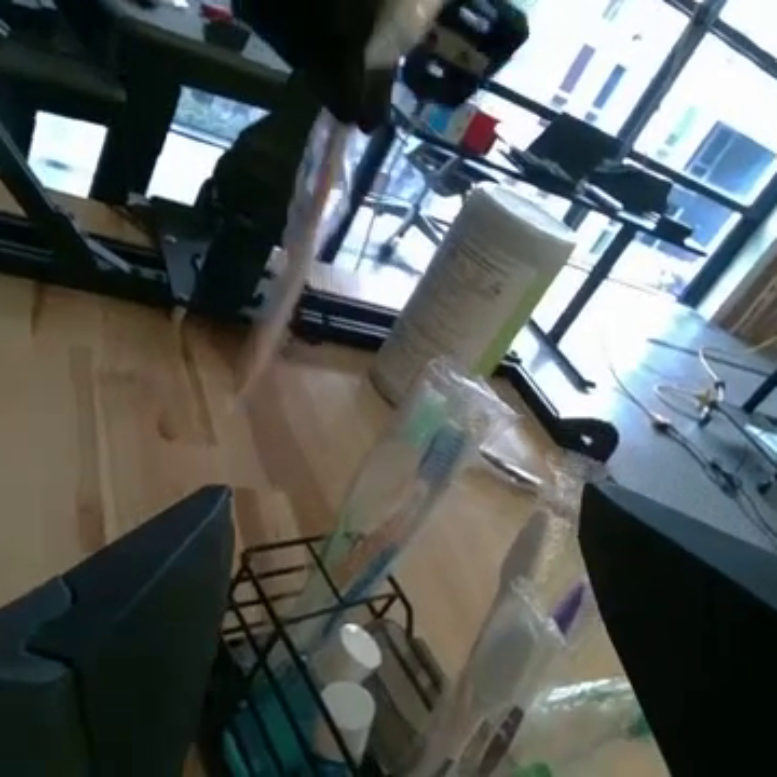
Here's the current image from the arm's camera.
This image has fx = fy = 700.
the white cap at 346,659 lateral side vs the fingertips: Left.
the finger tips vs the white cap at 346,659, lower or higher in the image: Higher.
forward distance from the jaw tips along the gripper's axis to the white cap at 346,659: 14 cm.
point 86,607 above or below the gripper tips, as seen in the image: Below.
